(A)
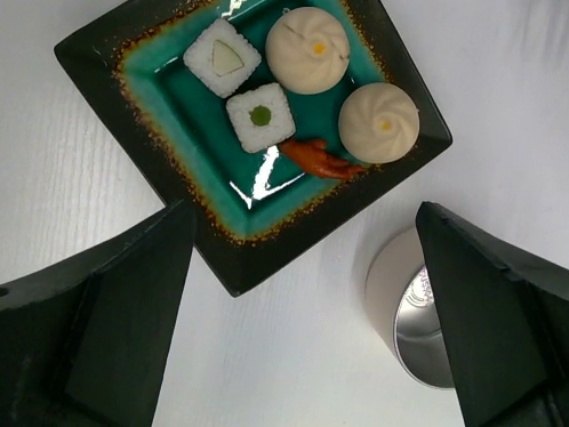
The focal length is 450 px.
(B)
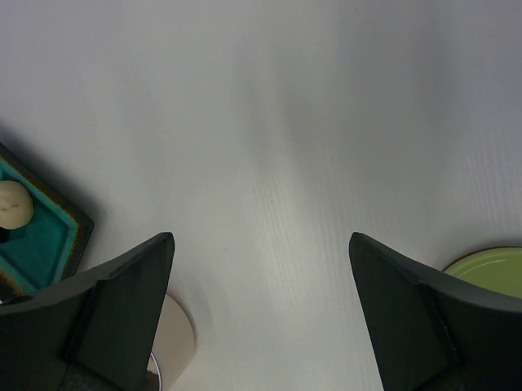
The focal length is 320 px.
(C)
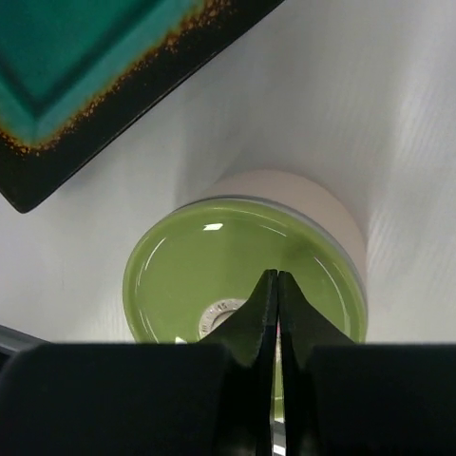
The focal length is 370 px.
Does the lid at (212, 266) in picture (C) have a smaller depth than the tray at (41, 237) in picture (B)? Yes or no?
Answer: yes
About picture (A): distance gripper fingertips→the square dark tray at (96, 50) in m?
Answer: 0.206 m
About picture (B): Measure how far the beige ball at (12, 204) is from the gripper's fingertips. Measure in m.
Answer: 0.361 m
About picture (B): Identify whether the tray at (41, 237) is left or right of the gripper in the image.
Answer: left
